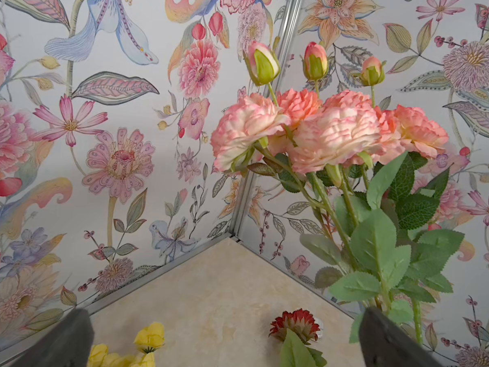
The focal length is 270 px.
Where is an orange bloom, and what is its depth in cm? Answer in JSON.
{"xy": [340, 8], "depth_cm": 73.3}
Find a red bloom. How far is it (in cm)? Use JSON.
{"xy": [299, 322], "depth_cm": 57.2}
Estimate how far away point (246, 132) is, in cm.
20.8
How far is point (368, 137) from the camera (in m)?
0.19
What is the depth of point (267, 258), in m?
0.96
